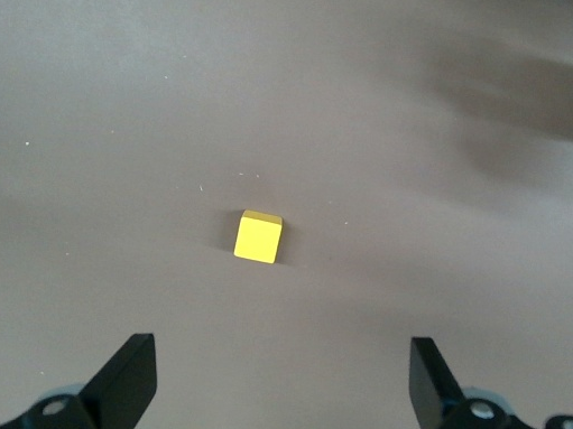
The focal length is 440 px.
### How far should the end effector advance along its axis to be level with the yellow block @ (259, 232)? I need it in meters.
Roughly 0.355 meters.

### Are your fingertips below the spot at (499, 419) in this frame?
No.

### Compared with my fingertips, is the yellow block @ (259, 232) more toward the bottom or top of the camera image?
The yellow block @ (259, 232) is nearer the top of the camera image than the fingertips.

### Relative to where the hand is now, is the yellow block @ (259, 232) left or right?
Left, judging by the image.

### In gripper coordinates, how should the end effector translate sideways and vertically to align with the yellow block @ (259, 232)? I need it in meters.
Move 0.053 meters left and 0.032 meters down.

